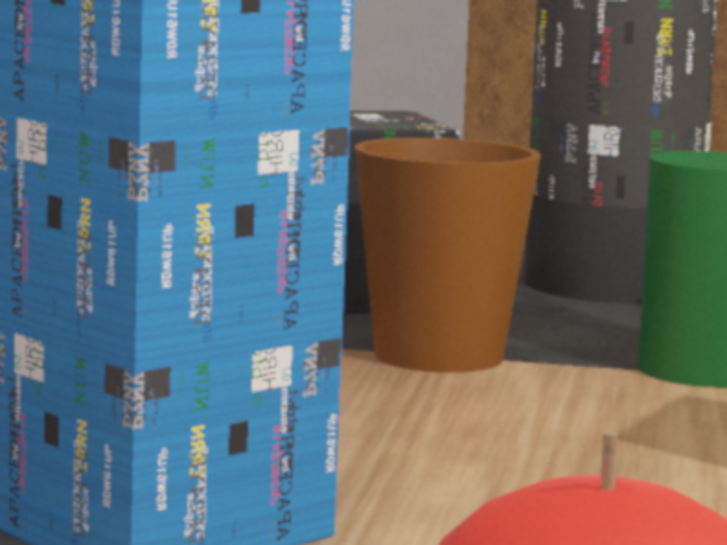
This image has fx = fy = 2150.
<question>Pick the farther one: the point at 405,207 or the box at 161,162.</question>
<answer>I'd go with the point at 405,207.</answer>
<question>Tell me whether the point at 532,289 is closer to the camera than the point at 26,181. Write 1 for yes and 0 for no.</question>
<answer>0</answer>
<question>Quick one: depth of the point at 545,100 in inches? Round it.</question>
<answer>Maybe 35 in.</answer>
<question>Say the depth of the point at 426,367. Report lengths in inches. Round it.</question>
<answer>Estimated at 30 in.</answer>
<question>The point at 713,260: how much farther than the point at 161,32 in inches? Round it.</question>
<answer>Roughly 9 in.</answer>
